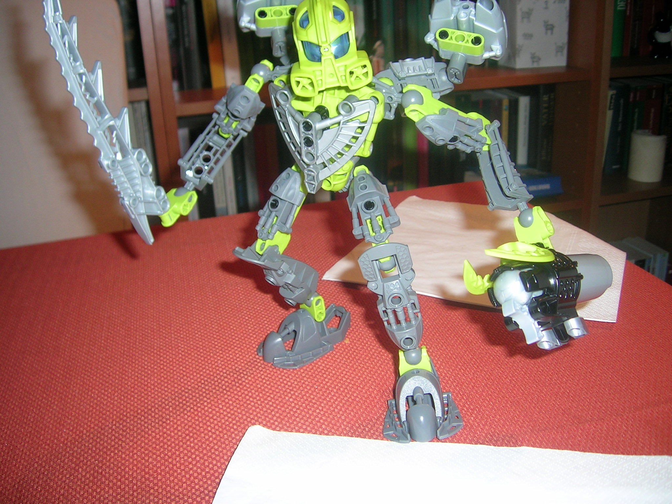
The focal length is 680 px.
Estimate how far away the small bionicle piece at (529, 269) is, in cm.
27.8
